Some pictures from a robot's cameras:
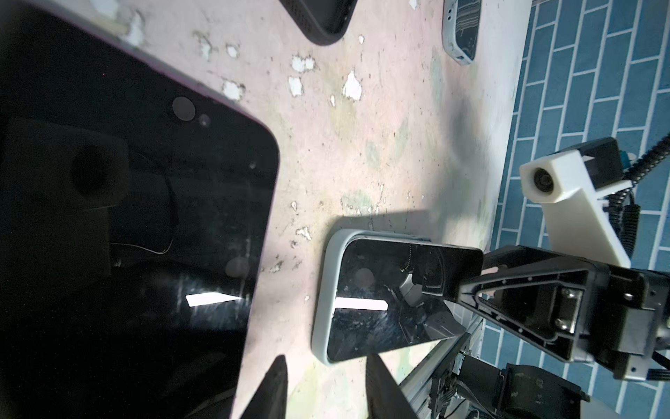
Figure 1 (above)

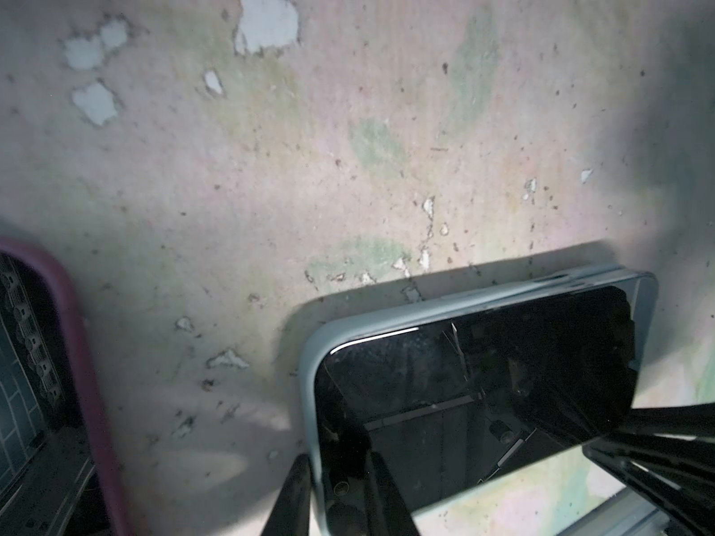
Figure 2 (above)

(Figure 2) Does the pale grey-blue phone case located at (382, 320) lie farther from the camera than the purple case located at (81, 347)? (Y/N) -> Y
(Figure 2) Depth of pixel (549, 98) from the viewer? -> 11.6 cm
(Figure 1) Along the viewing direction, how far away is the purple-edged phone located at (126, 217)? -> 6.2 cm
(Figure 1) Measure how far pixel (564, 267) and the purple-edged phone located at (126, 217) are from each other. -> 21.7 cm
